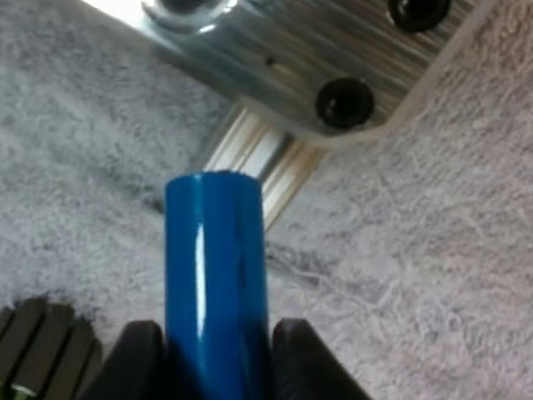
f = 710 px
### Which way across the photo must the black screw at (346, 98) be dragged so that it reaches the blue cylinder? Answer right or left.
left

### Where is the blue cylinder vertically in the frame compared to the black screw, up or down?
down

